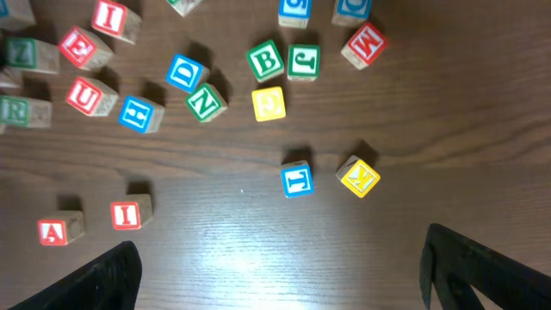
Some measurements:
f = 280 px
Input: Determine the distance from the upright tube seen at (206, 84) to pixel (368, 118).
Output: upright tube not visible
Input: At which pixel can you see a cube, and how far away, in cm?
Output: (52, 232), 30.6 cm
